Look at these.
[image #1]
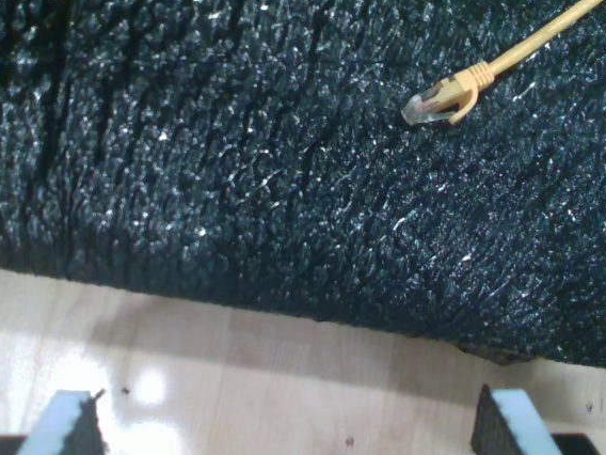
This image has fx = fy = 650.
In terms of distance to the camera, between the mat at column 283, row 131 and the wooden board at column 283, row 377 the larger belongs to the wooden board.
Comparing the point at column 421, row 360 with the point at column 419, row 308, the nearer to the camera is the point at column 419, row 308.
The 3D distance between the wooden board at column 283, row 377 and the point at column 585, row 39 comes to 20.4 cm.
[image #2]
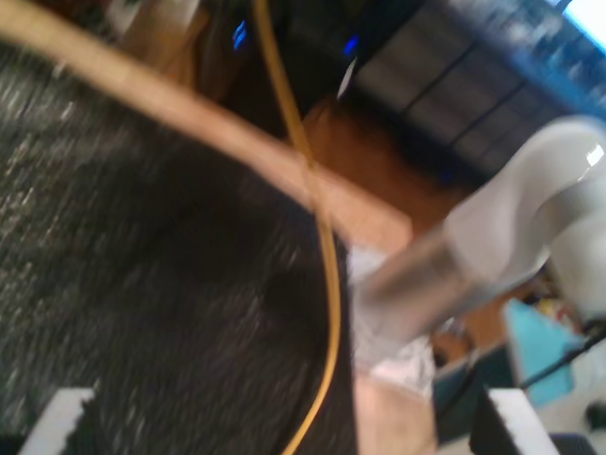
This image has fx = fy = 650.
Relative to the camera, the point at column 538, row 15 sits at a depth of 209.1 cm.
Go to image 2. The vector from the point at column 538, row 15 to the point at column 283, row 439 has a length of 196.6 cm.
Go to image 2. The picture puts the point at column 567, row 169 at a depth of 55.4 cm.
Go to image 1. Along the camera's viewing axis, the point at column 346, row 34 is 24.8 cm out.
